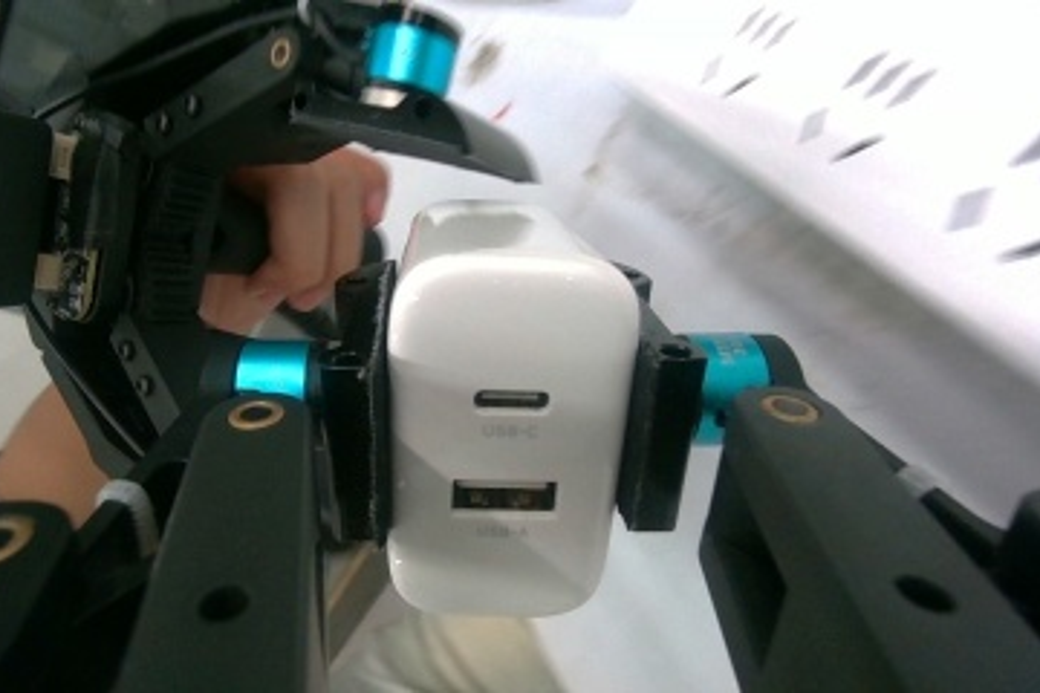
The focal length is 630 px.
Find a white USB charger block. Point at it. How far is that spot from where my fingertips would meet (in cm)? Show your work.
Where the fingertips would meet: at (485, 382), depth ≈ 11.2 cm
White USB charger block: at (498, 434), depth ≈ 8.9 cm
Forward = object depth - fingertip depth = 8.9 - 11.2 = -2.3 cm
Right of the fingertips ≈ 0.0 cm
Down from the fingertips ≈ 0.6 cm
Distance = √(forward² + right² + down²) = √((-2.3)² + 0.0² + 0.6²) = 2.4 cm
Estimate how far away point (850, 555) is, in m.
0.054
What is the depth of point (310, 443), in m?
0.071
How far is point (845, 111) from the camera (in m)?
0.142
